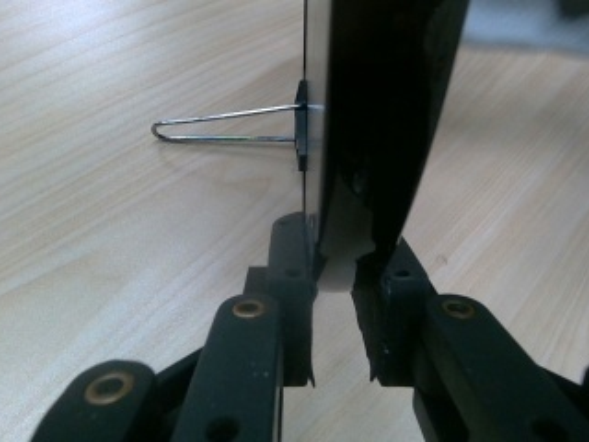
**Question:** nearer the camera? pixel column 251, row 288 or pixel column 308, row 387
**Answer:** Pixel column 251, row 288 is nearer.

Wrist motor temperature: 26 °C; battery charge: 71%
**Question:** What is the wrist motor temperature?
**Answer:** The wrist motor temperature is 26 °C.

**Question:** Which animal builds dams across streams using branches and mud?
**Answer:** The beaver builds dams across streams using branches and mud.

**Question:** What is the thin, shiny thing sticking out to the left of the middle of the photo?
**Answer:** It is a silver-coloured loop of metal wire.

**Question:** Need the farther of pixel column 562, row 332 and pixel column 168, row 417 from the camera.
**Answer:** That would be pixel column 562, row 332.

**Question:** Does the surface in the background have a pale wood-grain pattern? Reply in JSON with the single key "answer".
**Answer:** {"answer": "yes"}

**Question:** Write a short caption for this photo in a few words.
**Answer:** Gripper holding a dark object

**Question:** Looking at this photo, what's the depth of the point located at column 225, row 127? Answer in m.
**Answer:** It's 0.207 m away.

